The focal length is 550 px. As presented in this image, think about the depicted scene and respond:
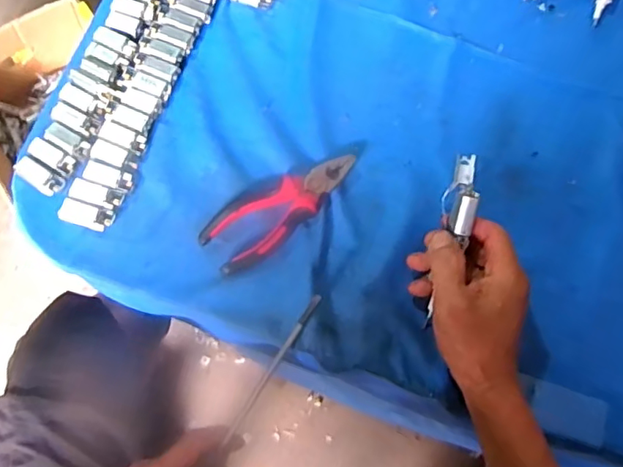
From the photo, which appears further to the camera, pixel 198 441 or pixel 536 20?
pixel 536 20

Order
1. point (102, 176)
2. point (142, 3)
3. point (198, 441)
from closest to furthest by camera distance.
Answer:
point (198, 441)
point (102, 176)
point (142, 3)

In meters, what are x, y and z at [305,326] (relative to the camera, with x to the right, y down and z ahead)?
(-0.006, 0.078, 0.465)

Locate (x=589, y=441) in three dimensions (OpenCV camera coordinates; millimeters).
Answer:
(224, 169, 473)

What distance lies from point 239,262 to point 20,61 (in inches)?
36.50

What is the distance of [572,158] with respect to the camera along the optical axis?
0.550m

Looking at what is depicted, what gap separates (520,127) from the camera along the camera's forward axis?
0.557m

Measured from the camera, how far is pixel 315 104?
0.542 metres

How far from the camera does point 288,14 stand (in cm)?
57.1

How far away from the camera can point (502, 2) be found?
60.3cm

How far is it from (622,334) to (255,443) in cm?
71.5

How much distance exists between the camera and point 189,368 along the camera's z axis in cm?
105.6

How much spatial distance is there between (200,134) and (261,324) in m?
0.190

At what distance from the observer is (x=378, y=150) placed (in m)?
0.535

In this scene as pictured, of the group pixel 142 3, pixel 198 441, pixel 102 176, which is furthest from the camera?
pixel 142 3

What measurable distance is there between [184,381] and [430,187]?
71.2cm

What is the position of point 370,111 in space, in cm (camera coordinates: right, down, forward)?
(5.7, -12.1, 54.7)

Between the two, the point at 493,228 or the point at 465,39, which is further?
the point at 465,39

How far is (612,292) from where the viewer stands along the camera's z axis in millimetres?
516

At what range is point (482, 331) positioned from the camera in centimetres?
41.6

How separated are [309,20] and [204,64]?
122 millimetres

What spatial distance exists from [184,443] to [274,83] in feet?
1.117
